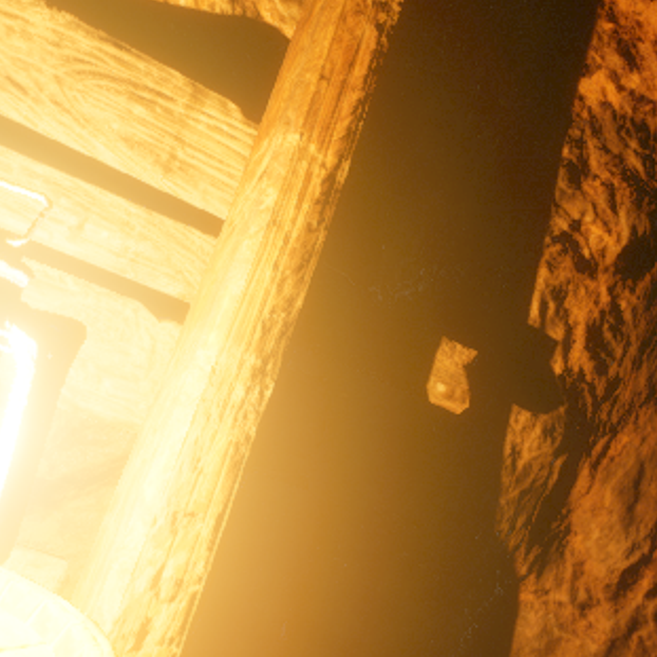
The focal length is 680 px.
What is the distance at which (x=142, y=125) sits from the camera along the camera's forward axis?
1378 mm

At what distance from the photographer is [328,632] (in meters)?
2.02

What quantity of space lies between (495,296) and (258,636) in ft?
4.06

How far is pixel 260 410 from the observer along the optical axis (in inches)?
46.9

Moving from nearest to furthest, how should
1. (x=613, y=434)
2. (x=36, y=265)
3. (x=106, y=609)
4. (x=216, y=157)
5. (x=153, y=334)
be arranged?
(x=106, y=609)
(x=36, y=265)
(x=153, y=334)
(x=216, y=157)
(x=613, y=434)

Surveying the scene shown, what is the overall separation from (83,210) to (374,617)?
1.50 meters

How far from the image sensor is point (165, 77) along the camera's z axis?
1407 millimetres

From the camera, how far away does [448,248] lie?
201 cm

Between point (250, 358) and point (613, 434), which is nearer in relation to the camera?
point (250, 358)

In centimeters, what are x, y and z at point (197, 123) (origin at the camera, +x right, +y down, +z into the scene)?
(-28, -43, 143)

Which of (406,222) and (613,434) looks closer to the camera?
(406,222)

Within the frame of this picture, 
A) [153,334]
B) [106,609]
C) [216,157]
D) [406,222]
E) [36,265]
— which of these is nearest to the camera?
[106,609]

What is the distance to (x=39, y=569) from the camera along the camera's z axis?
121cm

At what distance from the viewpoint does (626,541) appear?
2.62 m

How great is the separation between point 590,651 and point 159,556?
213cm

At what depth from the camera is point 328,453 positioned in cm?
191

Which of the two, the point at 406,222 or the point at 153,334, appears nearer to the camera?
the point at 153,334

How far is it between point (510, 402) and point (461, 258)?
47 cm

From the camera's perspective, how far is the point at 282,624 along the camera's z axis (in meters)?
1.95

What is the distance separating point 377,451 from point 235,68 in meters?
1.12

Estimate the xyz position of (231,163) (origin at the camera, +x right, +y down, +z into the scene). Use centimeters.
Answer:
(-22, -35, 146)

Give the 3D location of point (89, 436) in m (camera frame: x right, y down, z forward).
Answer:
(-0.68, 0.31, 1.84)

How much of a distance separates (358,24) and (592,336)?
134 centimetres
